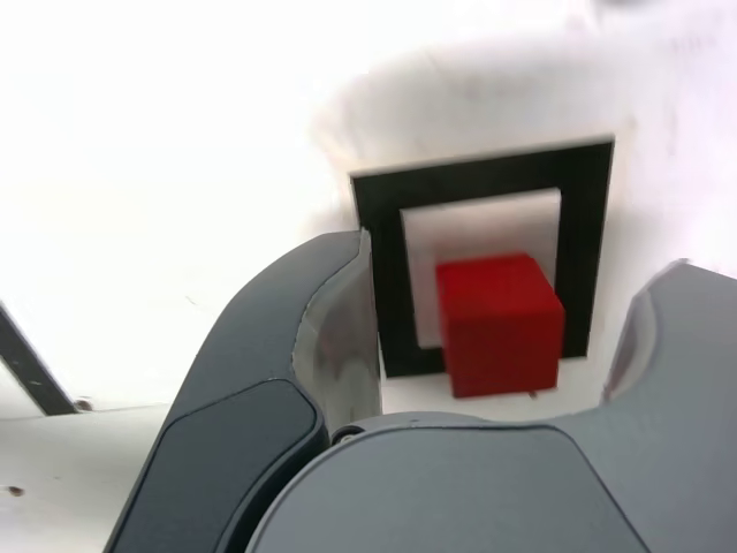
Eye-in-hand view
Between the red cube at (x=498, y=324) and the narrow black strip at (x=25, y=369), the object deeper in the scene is the narrow black strip.
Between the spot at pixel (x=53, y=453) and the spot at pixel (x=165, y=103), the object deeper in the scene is the spot at pixel (x=53, y=453).
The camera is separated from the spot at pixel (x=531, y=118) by 16 cm.
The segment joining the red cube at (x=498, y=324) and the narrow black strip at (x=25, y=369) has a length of 23 cm.
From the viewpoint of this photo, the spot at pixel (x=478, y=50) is 15 cm away.
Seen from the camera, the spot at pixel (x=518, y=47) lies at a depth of 15 cm.
